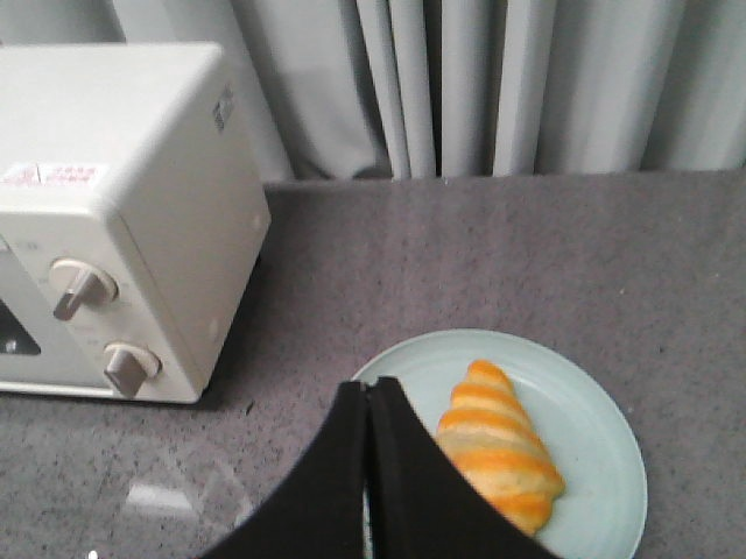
In the direction the gripper is pointing, how far off is the pale green plate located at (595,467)?
I'd say 20.4 centimetres.
vertical distance from gripper axis to the striped golden-orange bread (gripper frame)?
14.7 centimetres down.
Looking at the image, how far left or right of the fingertips is the striped golden-orange bread?
7.3 centimetres right or so.
For alignment with the pale green plate, how should the TCP move sideways and vertically in the tool frame?
Shift it 14.4 centimetres right and 18.2 centimetres down.
tcp to the striped golden-orange bread along the approach axis, how far
About 18.3 centimetres.
